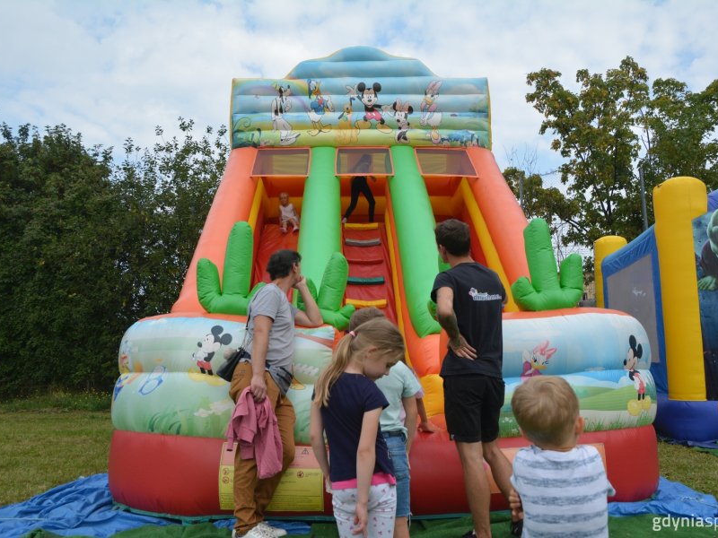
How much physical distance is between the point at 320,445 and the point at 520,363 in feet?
4.81

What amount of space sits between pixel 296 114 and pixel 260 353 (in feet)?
12.3

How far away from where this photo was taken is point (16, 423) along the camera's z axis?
22.8 feet

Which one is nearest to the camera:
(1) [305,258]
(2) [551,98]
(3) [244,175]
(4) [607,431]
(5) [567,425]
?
(5) [567,425]

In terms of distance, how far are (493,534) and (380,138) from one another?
4028 mm

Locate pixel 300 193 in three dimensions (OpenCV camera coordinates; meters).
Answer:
(-0.59, -0.76, 5.79)

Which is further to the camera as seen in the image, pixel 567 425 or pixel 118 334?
pixel 118 334

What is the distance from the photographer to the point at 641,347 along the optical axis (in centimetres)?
313

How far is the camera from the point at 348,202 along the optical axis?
6006mm

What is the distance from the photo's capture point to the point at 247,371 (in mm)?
2701

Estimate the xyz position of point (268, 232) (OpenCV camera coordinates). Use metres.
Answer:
(-0.90, -0.36, 5.77)

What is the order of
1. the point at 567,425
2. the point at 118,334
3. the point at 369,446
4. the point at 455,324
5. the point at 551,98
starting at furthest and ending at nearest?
the point at 551,98
the point at 118,334
the point at 455,324
the point at 369,446
the point at 567,425

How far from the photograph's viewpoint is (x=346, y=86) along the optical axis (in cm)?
589

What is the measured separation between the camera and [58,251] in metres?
9.18

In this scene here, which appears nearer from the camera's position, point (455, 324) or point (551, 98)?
point (455, 324)

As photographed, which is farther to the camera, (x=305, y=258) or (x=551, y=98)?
(x=551, y=98)

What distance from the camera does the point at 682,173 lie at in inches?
482

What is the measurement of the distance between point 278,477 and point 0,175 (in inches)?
455

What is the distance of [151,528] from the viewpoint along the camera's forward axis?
8.83ft

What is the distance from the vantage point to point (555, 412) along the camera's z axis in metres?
1.38

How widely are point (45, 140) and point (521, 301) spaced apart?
12103mm

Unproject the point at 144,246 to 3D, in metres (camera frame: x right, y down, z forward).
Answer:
(-3.43, -0.37, 9.32)

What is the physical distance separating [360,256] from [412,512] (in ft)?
10.2
